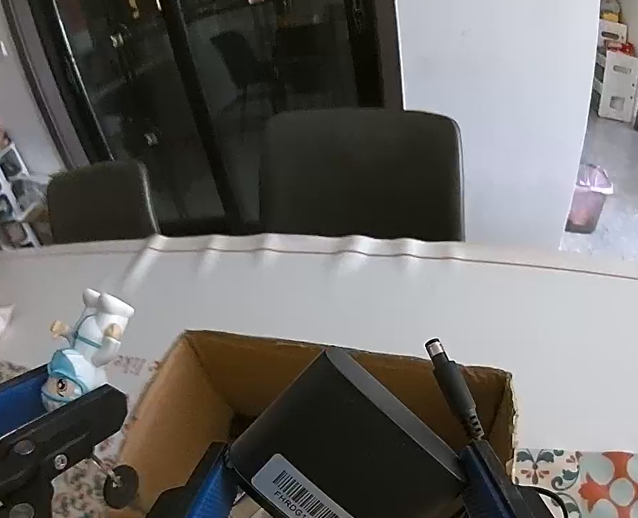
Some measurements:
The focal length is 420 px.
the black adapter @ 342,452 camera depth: 9.0 centimeters
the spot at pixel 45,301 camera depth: 64.4 centimeters
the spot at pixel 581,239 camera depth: 160.7 centimeters
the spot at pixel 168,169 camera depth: 184.7 centimeters
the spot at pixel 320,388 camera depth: 9.4 centimeters
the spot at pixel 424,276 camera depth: 51.6 centimeters
